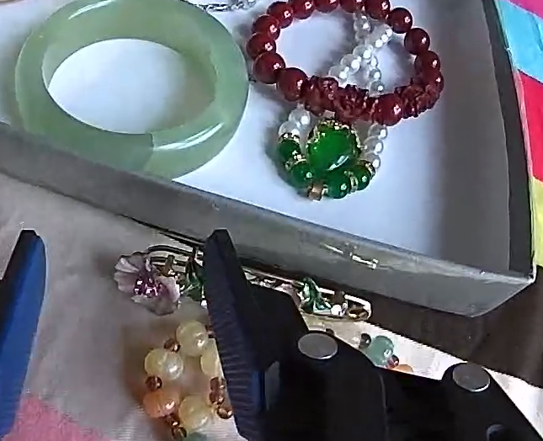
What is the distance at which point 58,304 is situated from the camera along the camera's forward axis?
0.137 meters

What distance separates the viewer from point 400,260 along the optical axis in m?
0.137

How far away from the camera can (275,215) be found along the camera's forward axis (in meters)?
0.131

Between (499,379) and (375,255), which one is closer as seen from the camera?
(375,255)

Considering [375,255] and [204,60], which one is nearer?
[375,255]

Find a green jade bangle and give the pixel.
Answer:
[131, 91]

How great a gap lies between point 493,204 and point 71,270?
0.141 m

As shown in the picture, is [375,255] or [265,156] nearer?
[375,255]

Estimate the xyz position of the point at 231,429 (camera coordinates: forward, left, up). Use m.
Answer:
(0.135, 0.008, -0.057)

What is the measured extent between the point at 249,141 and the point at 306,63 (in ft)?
0.159

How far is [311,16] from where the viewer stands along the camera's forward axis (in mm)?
214

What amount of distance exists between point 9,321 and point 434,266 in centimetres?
10.5

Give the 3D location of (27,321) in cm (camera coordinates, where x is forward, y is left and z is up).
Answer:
(9.1, 4.5, -2.1)

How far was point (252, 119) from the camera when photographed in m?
0.181

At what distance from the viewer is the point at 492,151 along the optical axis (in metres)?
0.183

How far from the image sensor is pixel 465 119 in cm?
20.1

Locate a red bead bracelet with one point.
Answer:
(346,57)

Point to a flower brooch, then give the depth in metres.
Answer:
(152,280), 0.138 metres

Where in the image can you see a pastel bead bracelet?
(194, 394)

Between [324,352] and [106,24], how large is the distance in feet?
0.477

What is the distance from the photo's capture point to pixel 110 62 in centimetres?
17.8
